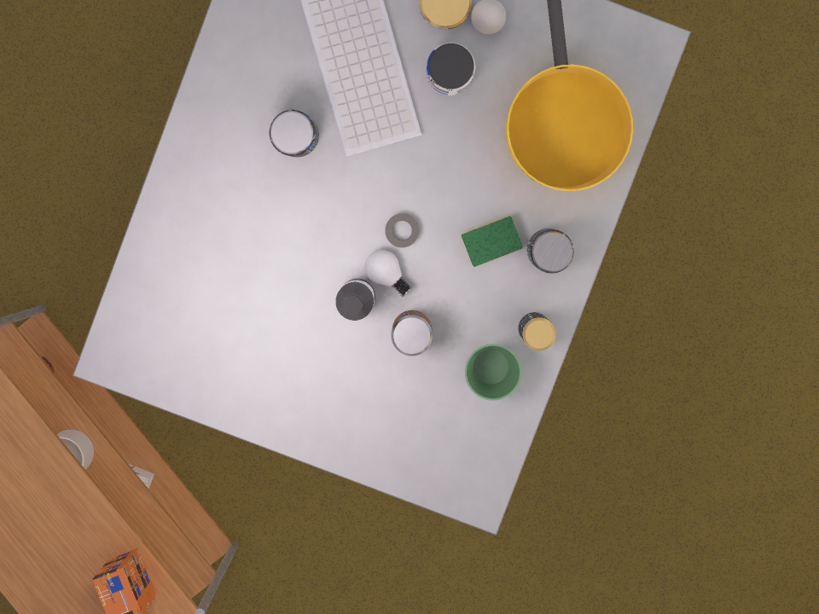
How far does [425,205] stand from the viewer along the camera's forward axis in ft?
9.90

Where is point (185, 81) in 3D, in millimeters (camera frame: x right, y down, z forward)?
(-368, -371, 3005)

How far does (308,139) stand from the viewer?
287.5 centimetres

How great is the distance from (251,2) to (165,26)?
93.5cm

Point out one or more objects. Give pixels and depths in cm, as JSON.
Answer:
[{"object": "bulb", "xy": [386, 270], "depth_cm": 296.9}, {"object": "jar", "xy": [450, 68], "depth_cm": 285.1}]

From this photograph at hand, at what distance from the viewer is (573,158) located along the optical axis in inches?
118.38

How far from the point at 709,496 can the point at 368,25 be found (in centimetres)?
148.5

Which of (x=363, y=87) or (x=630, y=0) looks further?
(x=630, y=0)

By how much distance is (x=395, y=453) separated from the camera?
3.04m

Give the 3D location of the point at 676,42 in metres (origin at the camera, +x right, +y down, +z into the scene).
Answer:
(0.439, -0.434, 2.998)

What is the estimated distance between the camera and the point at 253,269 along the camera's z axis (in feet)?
9.93

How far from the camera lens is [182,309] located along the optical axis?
303.0 centimetres

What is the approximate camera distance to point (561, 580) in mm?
3963

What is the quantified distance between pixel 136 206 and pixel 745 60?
1497mm

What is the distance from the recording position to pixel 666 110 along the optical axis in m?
3.90

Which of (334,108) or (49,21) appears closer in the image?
(334,108)

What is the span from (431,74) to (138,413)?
4.549 feet

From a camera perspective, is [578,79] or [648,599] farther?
[648,599]
